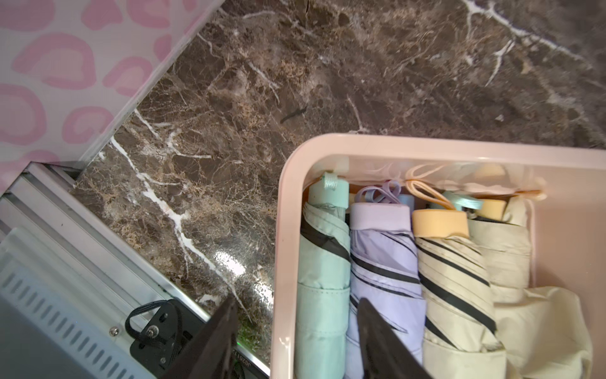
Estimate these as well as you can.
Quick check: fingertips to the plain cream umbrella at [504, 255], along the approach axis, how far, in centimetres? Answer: approx. 10.0 centimetres
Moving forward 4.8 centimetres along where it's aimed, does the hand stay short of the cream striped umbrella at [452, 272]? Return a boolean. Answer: true
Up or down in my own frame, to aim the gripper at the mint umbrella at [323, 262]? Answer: down
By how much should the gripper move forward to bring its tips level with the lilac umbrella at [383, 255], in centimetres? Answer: approx. 7.0 centimetres
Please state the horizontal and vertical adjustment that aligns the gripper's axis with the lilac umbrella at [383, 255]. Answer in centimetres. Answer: right 7.2 centimetres and down 3.7 centimetres
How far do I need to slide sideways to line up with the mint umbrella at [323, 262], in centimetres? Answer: right 2.1 centimetres
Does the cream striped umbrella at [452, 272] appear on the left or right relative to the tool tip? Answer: right
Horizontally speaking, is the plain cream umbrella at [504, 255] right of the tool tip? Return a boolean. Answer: true
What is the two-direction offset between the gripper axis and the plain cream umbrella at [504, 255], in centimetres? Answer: right 21.2 centimetres and down 6.5 centimetres
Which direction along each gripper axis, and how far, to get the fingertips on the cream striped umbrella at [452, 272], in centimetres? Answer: right 12.6 centimetres, down 4.4 centimetres and forward 6.1 centimetres
